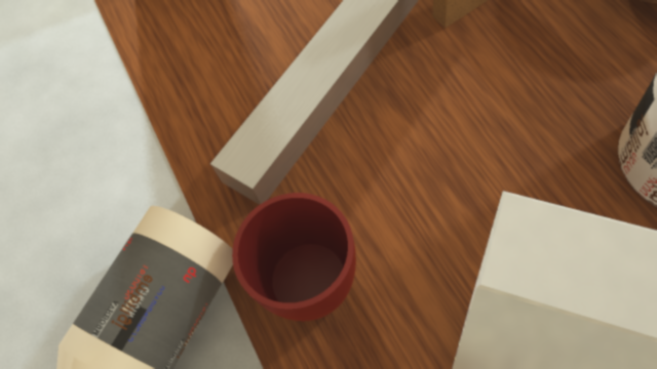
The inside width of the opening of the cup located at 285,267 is 4.8 cm.
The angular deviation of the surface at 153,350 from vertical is 33°.
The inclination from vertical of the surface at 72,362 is 60°.
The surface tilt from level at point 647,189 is 90°.
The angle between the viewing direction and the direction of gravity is 28°.
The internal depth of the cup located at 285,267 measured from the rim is 4.2 cm.
